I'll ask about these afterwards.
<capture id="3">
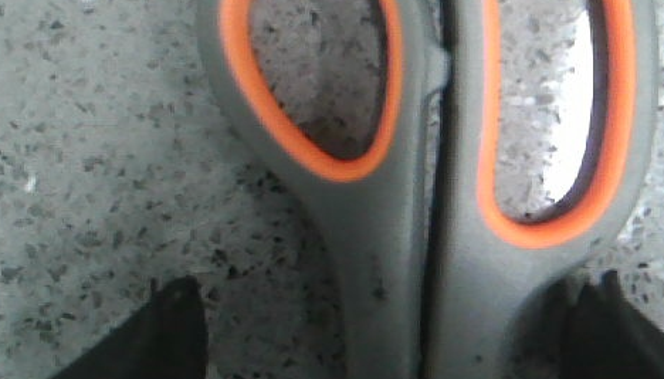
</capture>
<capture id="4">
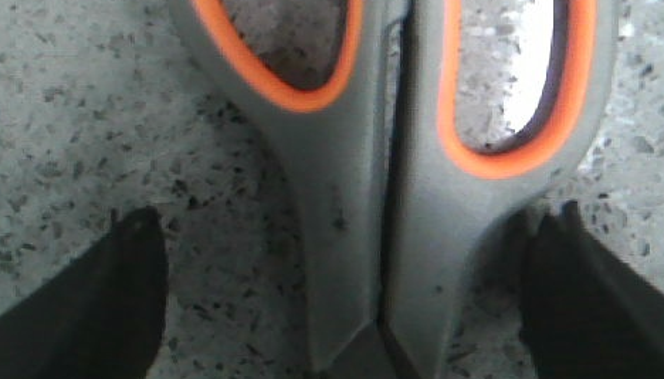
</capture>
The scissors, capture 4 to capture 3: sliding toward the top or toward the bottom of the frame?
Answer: toward the bottom
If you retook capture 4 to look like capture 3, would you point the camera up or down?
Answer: up
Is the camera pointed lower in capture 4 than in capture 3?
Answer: yes
